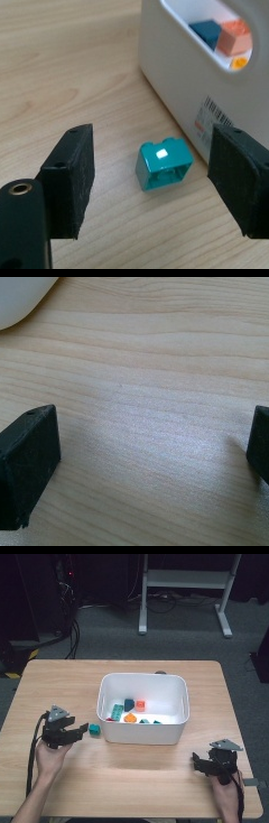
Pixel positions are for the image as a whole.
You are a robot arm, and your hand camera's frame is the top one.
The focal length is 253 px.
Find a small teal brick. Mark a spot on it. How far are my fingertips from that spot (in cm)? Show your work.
Where the fingertips would meet: pixel (149, 147), depth ≈ 11.4 cm
Small teal brick: pixel (163, 165), depth ≈ 16.0 cm
Forward = object depth − fingertip depth = 16.0 − 11.4 = 4.6 cm
Right of the fingertips ≈ 1.3 cm
Down from the fingertips ≈ 1.5 cm
Total distance = √(forward² + right² + down²) = √(4.6² + 1.3² + 1.5²) = 5.0 cm
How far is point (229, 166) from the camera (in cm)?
8.7
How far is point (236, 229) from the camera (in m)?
0.172
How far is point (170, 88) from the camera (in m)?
0.194
